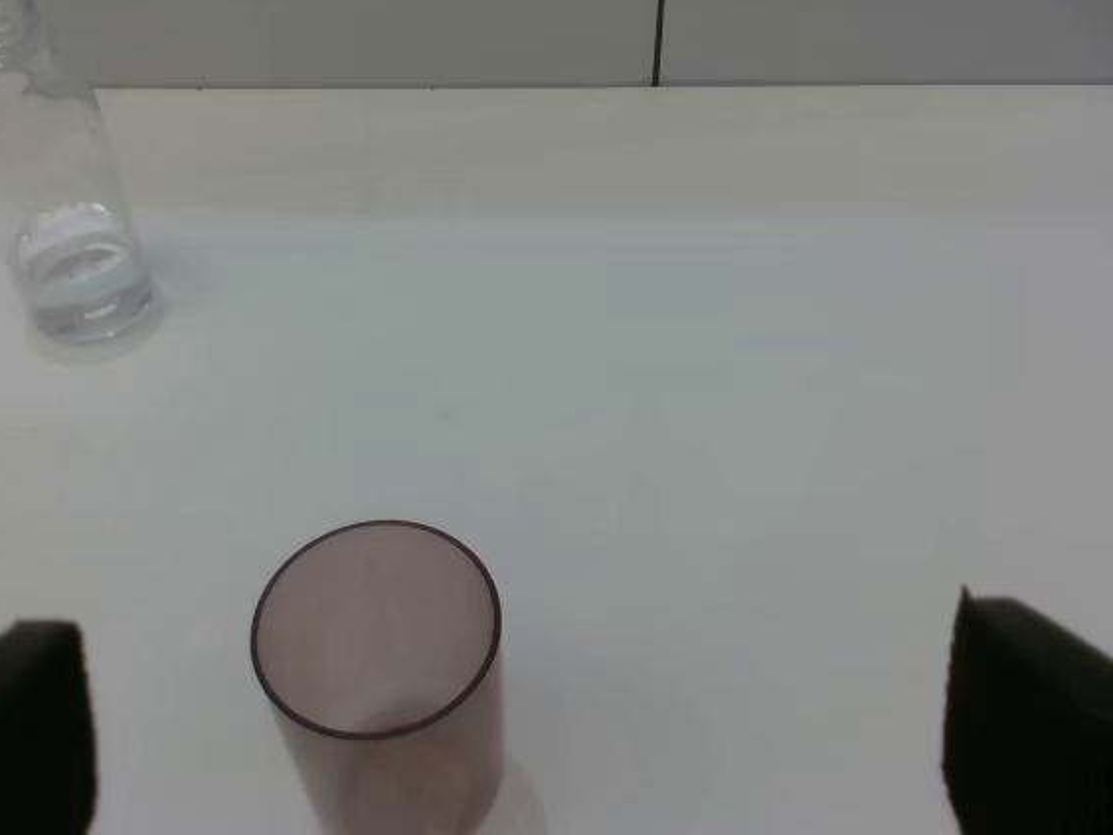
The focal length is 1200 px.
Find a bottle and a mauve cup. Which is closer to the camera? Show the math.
Bottle: at (36, 163), depth ≈ 49.9 cm
Mauve cup: at (378, 679), depth ≈ 40.0 cm
Depths: 40.0 < 49.9
Closer to the camera: mauve cup
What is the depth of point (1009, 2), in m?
0.68
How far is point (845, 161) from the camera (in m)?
0.65
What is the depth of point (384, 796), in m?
0.33
